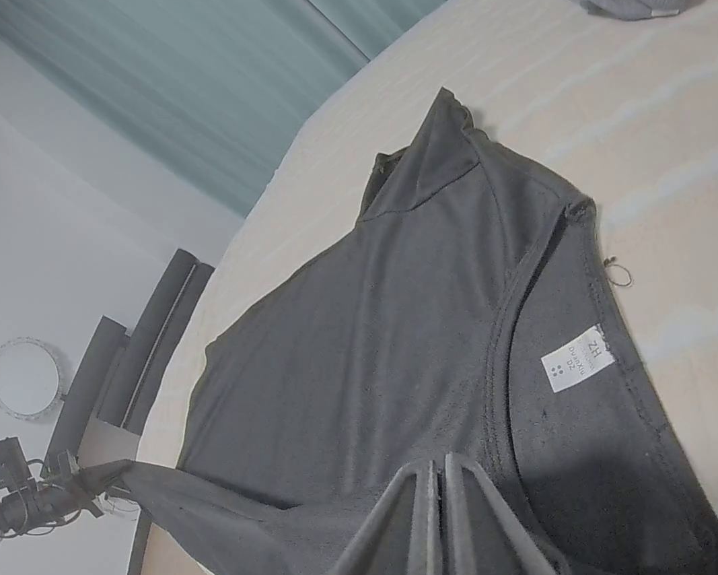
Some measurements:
### For the surface at x=400, y=309 and the surface at x=706, y=224, how much farther from the camera is the first? A rough figure will do. Answer in a sentence.
Measured from the camera, the surface at x=400, y=309 sits behind the surface at x=706, y=224 by 150 mm.

### depth from camera for the surface at x=217, y=172
A rough figure will do. Answer in a sentence.
In camera coordinates, the surface at x=217, y=172 has a depth of 2237 mm.

### I'd like the distance from the camera to the surface at x=423, y=407. A rough figure will do. Answer in a sentence.
The distance between the camera and the surface at x=423, y=407 comes out to 194 mm.

### Of the surface at x=319, y=52 and the surface at x=343, y=491, which sits deeper in the scene? Answer in a sentence.
For the surface at x=319, y=52 versus the surface at x=343, y=491, the deeper object is the surface at x=319, y=52.

### How far back from the lens is the surface at x=641, y=487? A rough figure will do. Answer in a sentence.
From where the picture was taken, the surface at x=641, y=487 is about 90 mm away.

### If you measured straight from the surface at x=217, y=172 to the surface at x=641, y=487 with a ruler, what would you get? A rough figure will do. Answer in a sentence.
The Euclidean distance from the surface at x=217, y=172 to the surface at x=641, y=487 measures 2535 mm.

### If you measured straight from the surface at x=423, y=407 to the surface at x=706, y=224 with a ruler, what would you get? A rough figure will do. Answer in a sentence.
As the crow flies, the surface at x=423, y=407 to the surface at x=706, y=224 is 178 mm.

### dist the surface at x=400, y=309 to the surface at x=319, y=52? A rough figure will do. Answer in a sentence.
distance from the surface at x=400, y=309 to the surface at x=319, y=52 is roughly 1563 mm

